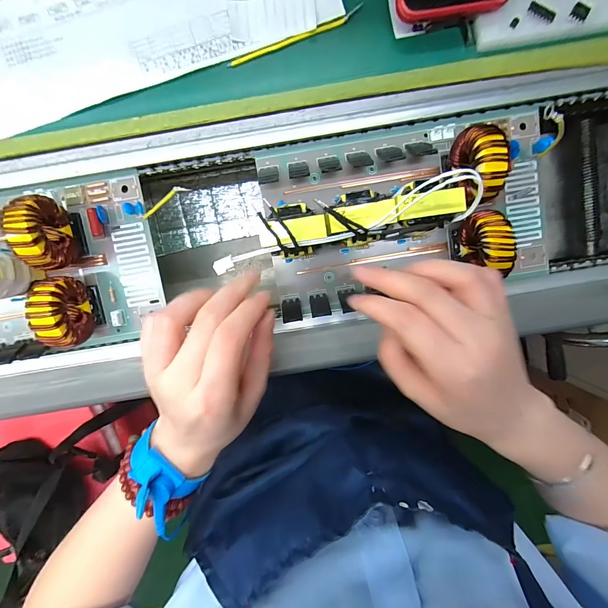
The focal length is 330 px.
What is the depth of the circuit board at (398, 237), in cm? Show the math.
Opposite edges: (214, 263), (540, 209)
True size ≈ 24.2 cm
Size in the image = √((540 − 214)² + (263 − 209)²) = 330 px
Distance = focal length × true size / size in the image = 330 × 24.2 / 330 = 24.2 cm
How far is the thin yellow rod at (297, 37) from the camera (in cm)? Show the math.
Opposite edges: (230, 67), (358, 11)
True size ≈ 10.1 cm
Size in the image = √((358 − 230)² + (67 − 11)²) = 140 px
Distance = focal length × true size / size in the image = 330 × 10.1 / 140 = 23.8 cm
